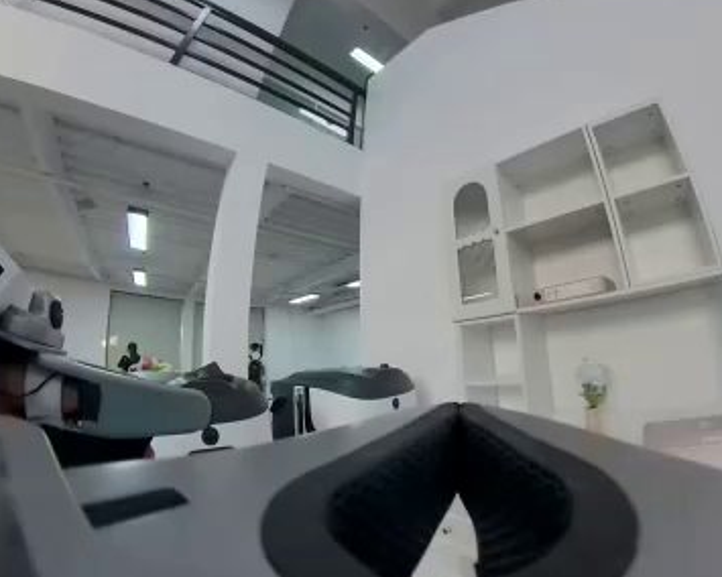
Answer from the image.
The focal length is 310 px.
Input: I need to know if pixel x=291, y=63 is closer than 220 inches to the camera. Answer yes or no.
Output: yes
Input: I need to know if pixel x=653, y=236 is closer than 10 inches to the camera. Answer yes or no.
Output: no
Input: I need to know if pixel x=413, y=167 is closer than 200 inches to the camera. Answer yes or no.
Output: yes
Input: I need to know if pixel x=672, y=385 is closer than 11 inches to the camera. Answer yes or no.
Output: no
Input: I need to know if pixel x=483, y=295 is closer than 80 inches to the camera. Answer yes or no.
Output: yes
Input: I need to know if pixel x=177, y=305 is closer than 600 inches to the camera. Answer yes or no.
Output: yes
